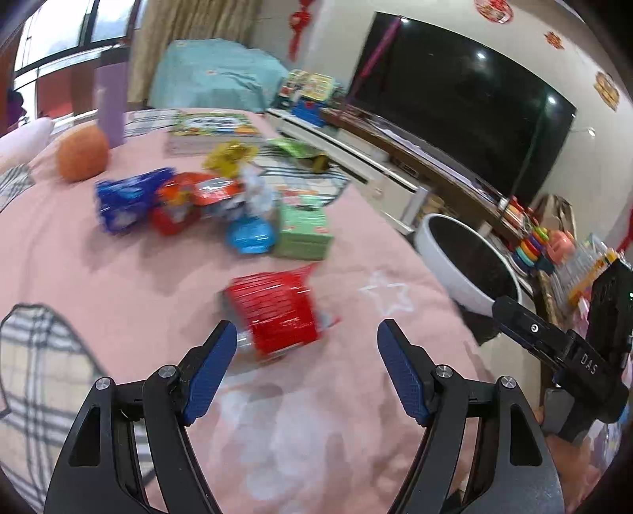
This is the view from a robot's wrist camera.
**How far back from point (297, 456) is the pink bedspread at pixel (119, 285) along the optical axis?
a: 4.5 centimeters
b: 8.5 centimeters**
a: 4.5 centimeters

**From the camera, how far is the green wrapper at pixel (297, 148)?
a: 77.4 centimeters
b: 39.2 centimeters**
b: 39.2 centimeters

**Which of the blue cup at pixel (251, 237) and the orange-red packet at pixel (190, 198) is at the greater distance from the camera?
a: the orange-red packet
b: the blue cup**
b: the blue cup

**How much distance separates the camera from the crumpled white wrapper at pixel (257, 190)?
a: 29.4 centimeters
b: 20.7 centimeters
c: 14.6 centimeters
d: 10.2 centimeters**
b: 20.7 centimeters

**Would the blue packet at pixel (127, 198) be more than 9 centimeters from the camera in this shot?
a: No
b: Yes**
b: Yes

